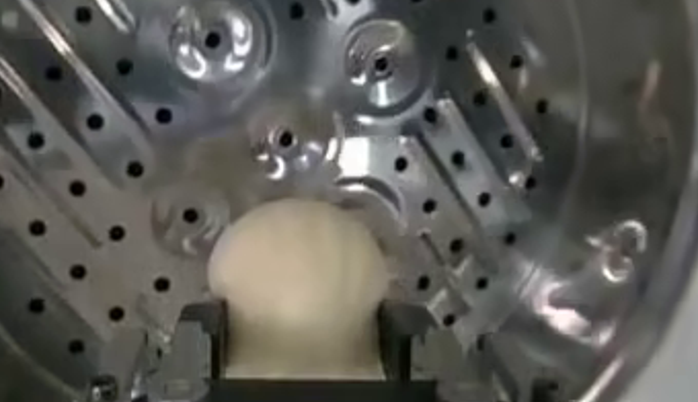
Q1. Depth to the surface at column 196, row 267, please. (in centimetres) Tell me briefly.
A1. It's roughly 28.9 cm from the lens.

Q2. Depth to the surface at column 249, row 37, please. (in centimetres) Tell me briefly.
A2. It's roughly 26.7 cm from the lens.

Q3. Depth to the surface at column 52, row 37, please. (in centimetres) Tell me briefly.
A3. It's roughly 24.3 cm from the lens.

Q4. Depth to the surface at column 493, row 66, please. (in centimetres) Tell me briefly.
A4. It's roughly 30.7 cm from the lens.

